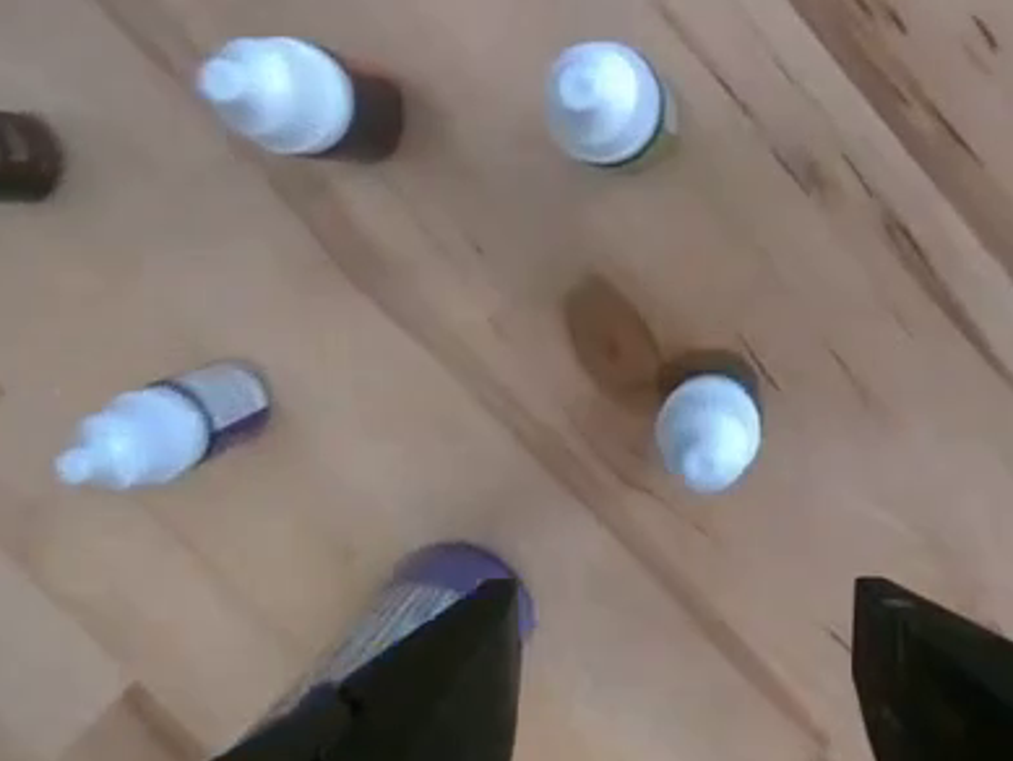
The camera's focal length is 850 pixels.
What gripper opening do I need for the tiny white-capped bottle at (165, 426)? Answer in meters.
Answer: The tiny white-capped bottle at (165, 426): about 0.018m.
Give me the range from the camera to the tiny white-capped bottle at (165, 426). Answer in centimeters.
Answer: Roughly 15.6cm from the viewpoint.
